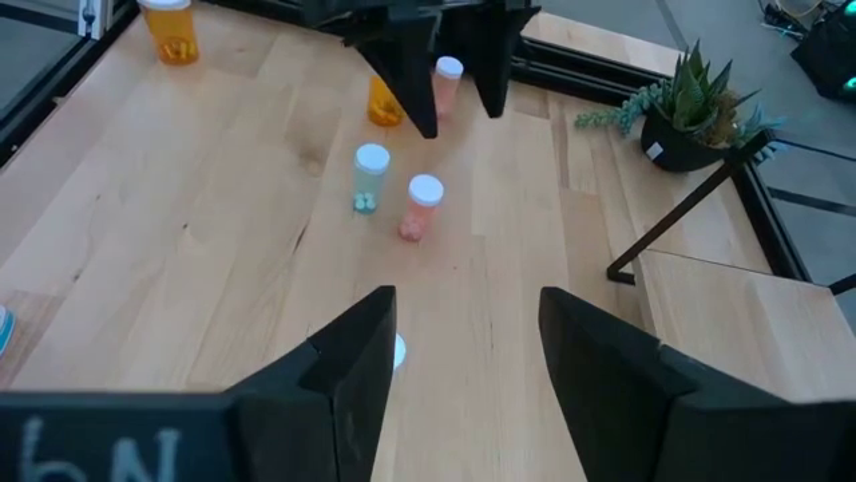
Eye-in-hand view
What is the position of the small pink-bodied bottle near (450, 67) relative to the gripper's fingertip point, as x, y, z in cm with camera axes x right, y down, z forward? 1.2, -19.0, 32.4
